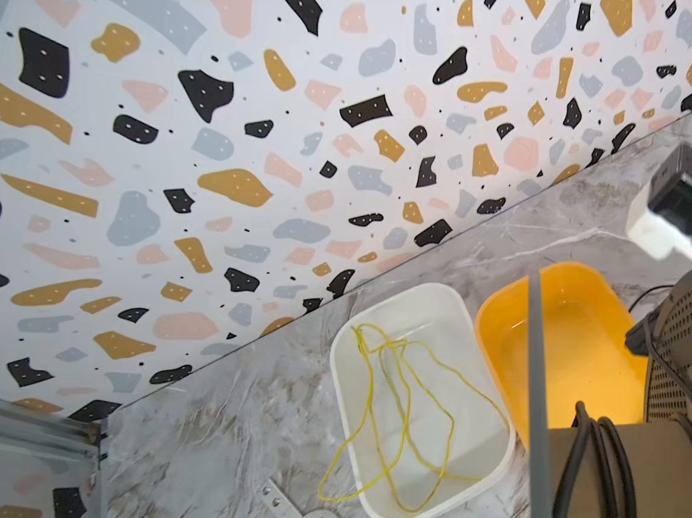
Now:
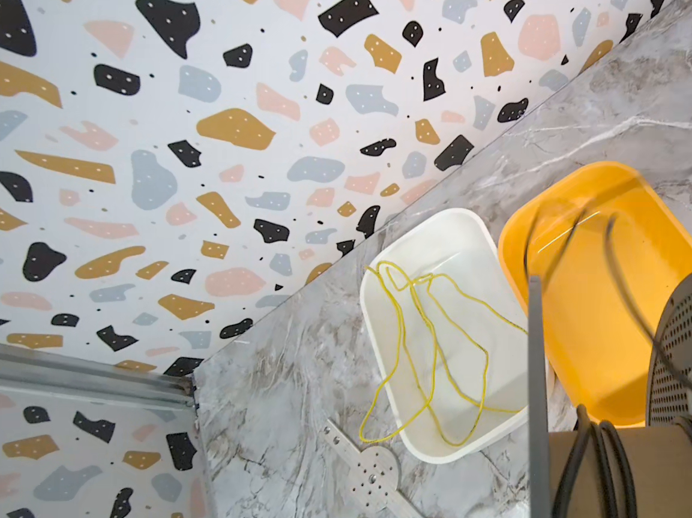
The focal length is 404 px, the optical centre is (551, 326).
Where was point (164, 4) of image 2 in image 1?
[204, 78]
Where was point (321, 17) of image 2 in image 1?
[343, 110]
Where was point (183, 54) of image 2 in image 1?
[207, 119]
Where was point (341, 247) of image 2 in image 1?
[307, 304]
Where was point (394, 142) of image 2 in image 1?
[381, 217]
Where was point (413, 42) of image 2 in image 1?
[417, 141]
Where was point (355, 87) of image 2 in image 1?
[357, 168]
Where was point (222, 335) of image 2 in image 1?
[153, 380]
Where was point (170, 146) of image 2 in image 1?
[166, 192]
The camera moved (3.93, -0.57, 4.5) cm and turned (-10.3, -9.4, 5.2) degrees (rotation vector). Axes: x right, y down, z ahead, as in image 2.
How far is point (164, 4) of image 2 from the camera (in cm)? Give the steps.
Same point in image 1: (204, 78)
Lens distortion: small, but non-square pixels can throw off triangulation
Estimated depth ~ 32.7 cm
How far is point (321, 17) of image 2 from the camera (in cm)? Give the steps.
Same point in image 1: (343, 110)
Lens distortion: small, but non-square pixels can throw off triangulation
Estimated depth ~ 38.4 cm
